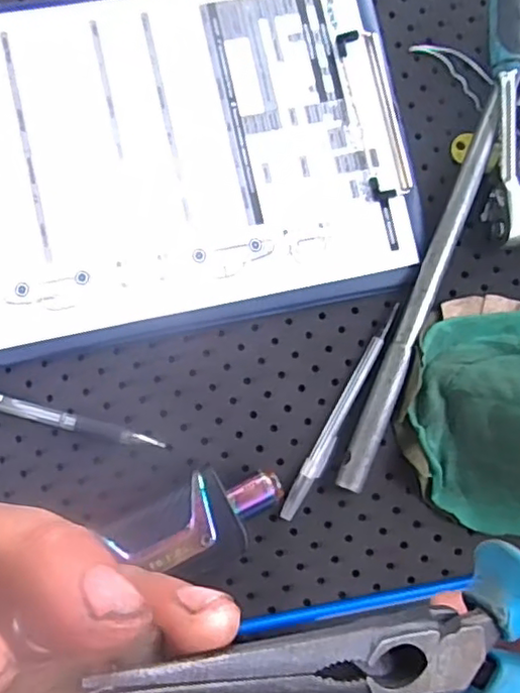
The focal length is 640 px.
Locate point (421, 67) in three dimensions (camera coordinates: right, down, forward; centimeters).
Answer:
(11.2, -19.3, 44.8)

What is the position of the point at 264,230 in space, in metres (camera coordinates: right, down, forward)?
(0.003, -0.075, 0.416)

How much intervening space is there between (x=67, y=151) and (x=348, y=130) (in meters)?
0.183

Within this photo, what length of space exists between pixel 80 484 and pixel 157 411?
6.5 centimetres

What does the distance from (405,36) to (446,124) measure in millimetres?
68

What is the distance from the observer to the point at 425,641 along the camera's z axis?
136mm

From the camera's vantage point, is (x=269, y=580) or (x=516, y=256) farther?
(x=516, y=256)

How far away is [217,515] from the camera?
0.362 m

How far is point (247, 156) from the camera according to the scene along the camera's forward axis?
1.381 feet

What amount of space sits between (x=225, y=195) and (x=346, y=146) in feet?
0.287

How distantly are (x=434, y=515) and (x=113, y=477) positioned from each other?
204mm

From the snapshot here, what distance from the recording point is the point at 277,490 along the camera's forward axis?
14.81 inches

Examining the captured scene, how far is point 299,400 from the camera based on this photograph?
0.407m

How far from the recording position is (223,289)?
0.408m

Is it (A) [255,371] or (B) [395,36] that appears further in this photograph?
(B) [395,36]

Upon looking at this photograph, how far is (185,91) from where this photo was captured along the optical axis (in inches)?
16.67

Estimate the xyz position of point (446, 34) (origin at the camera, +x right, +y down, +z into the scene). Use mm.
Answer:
(130, -217, 453)

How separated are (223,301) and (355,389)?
10.1 centimetres

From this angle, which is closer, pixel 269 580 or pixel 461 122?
pixel 269 580

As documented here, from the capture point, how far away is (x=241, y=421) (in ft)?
1.320

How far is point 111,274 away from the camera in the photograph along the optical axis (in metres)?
0.403
